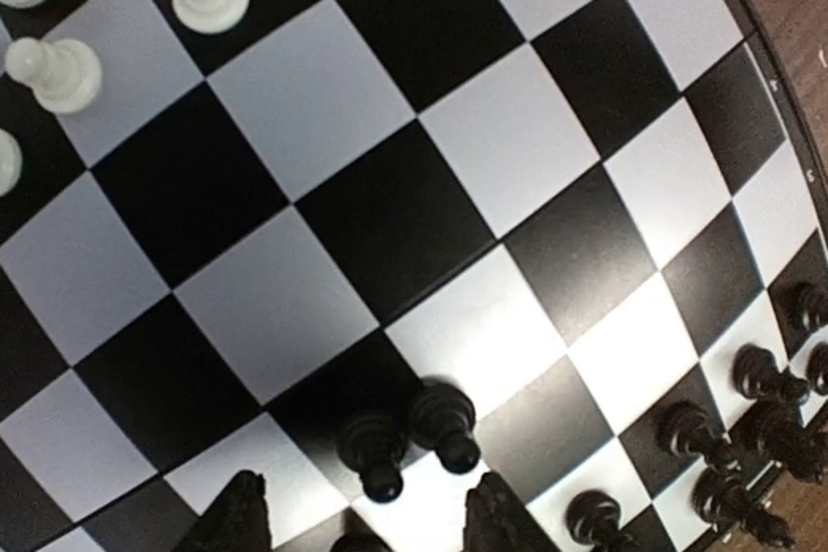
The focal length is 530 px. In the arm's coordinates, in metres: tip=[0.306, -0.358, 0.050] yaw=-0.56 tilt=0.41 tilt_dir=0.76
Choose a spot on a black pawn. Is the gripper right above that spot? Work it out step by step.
Black pawn: at (440, 416)
Spot straight below the gripper: (367, 498)
Gap right in the picture ≈ 0.016 m
Gap up in the picture ≈ 0.011 m
Picture right, in the arm's axes = (cos(yaw), sin(yaw)) = (cos(-0.56), sin(-0.56)) = (0.847, -0.531)
Picture up, in the arm's axes = (-sin(yaw), cos(yaw)) = (0.531, 0.847)
Move = gap right × picture right + gap up × picture up = 0.016 × (0.847, -0.531) + 0.011 × (0.531, 0.847) = (0.019, 0.001) m
New position = tip + move = (0.306, -0.358) + (0.019, 0.001) = (0.325, -0.357) m
Distance to move = √(0.019² + 0.001²) = 0.019 m
Lined up (within 0.02 m)? 0.019 < 0.02, so yes
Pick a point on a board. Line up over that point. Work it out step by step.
Board: at (494, 151)
Spot straight below the gripper: (367, 498)
Gap right in the picture ≈ 0.029 m
Gap up in the picture ≈ 0.067 m
Picture right, in the arm's axes = (cos(yaw), sin(yaw)) = (cos(-0.56), sin(-0.56)) = (0.847, -0.531)
Picture up, in the arm's axes = (-sin(yaw), cos(yaw)) = (0.531, 0.847)
Move = gap right × picture right + gap up × picture up = 0.029 × (0.847, -0.531) + 0.067 × (0.531, 0.847) = (0.060, 0.041) m
New position = tip + move = (0.306, -0.358) + (0.060, 0.041) = (0.366, -0.317) m
Distance to move = √(0.060² + 0.041²) = 0.073 m
Lined up already (within 0.02 m)? 0.073 ≥ 0.02, so no
